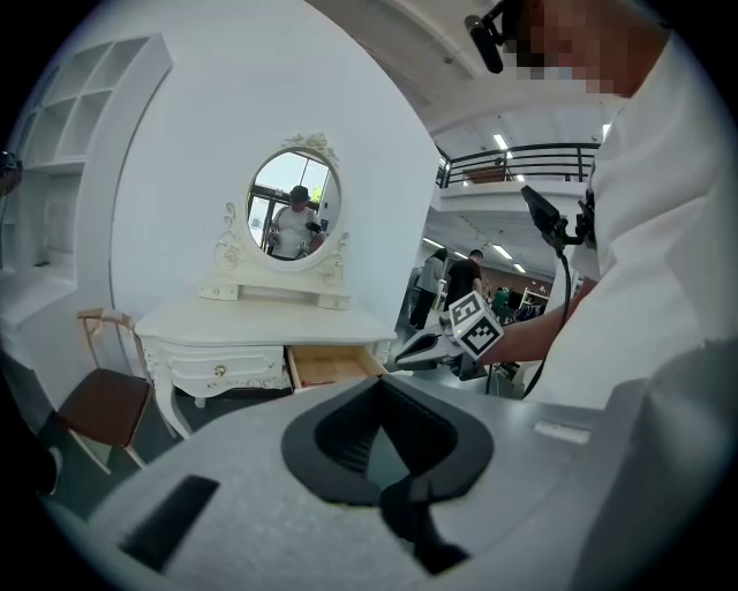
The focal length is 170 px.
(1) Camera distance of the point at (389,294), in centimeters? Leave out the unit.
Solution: 133.1
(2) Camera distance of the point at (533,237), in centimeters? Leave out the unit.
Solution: 301.4
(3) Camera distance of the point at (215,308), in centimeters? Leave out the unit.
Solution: 53.6
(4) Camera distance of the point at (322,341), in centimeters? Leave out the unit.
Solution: 61.3
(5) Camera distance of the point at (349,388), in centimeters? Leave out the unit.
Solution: 9.2
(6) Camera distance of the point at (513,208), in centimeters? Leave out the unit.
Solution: 220.1
